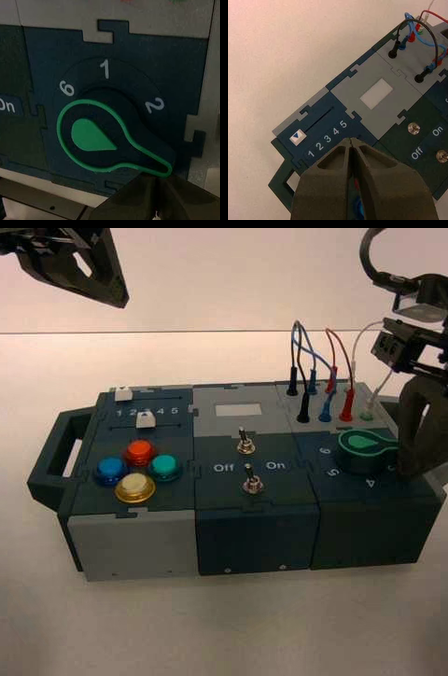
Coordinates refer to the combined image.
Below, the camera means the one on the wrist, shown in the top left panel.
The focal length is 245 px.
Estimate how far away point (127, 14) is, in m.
0.114
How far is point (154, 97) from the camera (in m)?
0.129
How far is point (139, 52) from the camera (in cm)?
12.0
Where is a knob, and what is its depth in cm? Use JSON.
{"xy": [95, 136], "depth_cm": 12.5}
